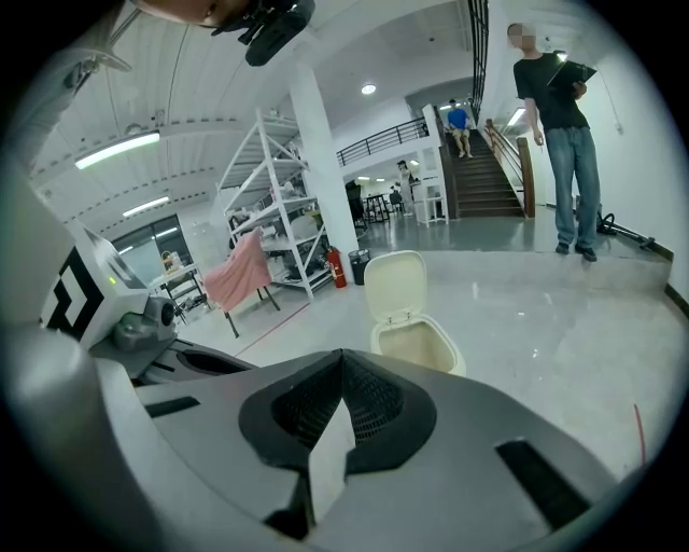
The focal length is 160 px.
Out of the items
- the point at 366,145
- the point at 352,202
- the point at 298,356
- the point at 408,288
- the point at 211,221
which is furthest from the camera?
the point at 366,145

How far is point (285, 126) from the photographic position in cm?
128.9

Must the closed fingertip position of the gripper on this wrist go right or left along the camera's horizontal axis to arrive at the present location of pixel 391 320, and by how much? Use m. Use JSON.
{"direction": "right", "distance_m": 0.161}

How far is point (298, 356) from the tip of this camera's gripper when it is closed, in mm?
1029

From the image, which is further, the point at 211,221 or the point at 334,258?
the point at 211,221

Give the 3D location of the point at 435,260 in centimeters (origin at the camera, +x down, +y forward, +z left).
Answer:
(-11.4, 132.6, -80.8)

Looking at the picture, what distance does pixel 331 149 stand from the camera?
56.56 inches

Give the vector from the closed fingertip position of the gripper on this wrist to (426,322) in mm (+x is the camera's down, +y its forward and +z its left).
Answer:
(105, 367, -270)

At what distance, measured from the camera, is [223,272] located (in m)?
1.21

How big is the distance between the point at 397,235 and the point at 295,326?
173.9 centimetres

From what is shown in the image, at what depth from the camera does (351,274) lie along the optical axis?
180.0 cm

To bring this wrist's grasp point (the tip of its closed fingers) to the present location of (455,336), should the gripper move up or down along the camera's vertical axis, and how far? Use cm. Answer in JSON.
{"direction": "down", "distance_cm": 31.3}

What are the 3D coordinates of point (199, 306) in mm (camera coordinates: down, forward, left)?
(599, 2313, 2588)

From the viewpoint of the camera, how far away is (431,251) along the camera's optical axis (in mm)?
1325

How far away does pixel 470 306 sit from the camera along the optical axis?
37.73 inches

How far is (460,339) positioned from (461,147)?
501.3 cm

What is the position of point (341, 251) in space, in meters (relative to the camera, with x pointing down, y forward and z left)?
(-0.233, 1.739, 0.026)

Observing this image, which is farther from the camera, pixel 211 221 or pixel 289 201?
pixel 211 221

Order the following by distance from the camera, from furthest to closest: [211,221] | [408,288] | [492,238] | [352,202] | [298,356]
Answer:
[211,221] → [352,202] → [492,238] → [298,356] → [408,288]

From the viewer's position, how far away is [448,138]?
347.5 cm

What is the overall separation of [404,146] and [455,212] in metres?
5.04

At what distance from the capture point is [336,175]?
1525 millimetres

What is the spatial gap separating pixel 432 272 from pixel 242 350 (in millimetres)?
1754

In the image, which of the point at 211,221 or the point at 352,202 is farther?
the point at 211,221

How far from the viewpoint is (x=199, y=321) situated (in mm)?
1754

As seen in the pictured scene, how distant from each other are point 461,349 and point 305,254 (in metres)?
1.64

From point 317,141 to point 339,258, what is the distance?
4.056 feet
